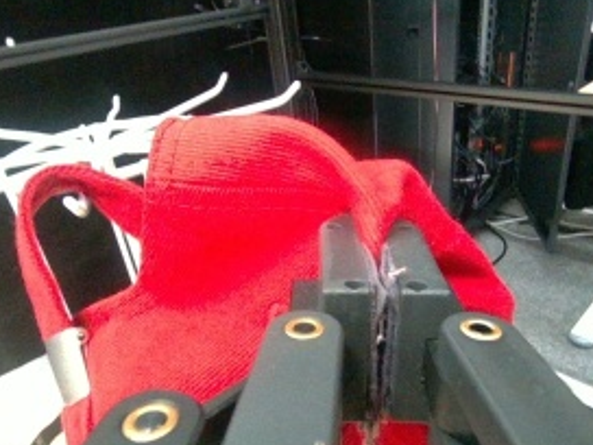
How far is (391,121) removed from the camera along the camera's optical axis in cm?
173.2

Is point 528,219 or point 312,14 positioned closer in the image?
point 312,14

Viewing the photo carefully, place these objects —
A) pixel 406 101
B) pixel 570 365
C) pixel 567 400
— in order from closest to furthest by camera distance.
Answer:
pixel 567 400 → pixel 570 365 → pixel 406 101

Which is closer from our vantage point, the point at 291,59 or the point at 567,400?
the point at 567,400

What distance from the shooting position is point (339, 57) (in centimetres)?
176.3

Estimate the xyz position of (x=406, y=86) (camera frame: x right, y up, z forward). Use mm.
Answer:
(287, 354, 1227)

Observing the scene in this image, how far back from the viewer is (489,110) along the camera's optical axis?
75.16 inches

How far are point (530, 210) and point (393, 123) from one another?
697 millimetres

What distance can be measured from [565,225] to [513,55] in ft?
2.413

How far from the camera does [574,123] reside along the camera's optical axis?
1426 mm

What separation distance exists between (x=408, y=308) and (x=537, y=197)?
194.9 centimetres

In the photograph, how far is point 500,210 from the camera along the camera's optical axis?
6.946 feet

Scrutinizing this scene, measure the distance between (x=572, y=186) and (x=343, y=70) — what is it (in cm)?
113.4

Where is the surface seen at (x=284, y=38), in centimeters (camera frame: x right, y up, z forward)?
(-3.4, 54.4, 141.3)

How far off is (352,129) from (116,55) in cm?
85.3

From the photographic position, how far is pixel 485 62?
1843 mm

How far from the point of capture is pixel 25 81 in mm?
1151

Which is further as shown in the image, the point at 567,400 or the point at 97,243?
the point at 97,243

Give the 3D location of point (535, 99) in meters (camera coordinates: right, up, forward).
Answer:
(0.517, 0.267, 1.005)

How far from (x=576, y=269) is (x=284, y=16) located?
4.444ft

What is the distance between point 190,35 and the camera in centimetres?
140.7

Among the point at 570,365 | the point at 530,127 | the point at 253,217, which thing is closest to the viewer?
the point at 253,217

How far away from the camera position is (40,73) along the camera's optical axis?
1.167 m
